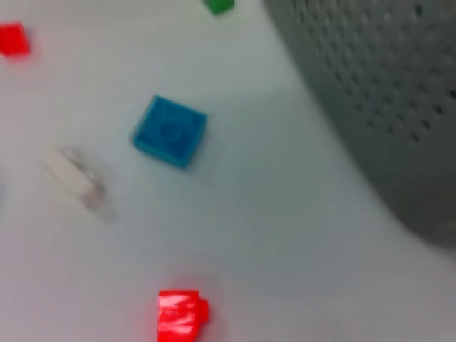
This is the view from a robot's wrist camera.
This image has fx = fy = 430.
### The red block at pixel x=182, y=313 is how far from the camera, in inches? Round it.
It's about 7 inches away.

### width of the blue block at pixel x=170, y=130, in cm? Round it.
I'd estimate 3 centimeters.

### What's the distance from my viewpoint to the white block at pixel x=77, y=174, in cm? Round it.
22 centimeters from the camera.

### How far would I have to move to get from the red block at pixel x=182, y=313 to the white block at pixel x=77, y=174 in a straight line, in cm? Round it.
About 9 centimeters, straight-line.

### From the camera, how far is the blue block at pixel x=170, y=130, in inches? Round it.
About 9 inches.

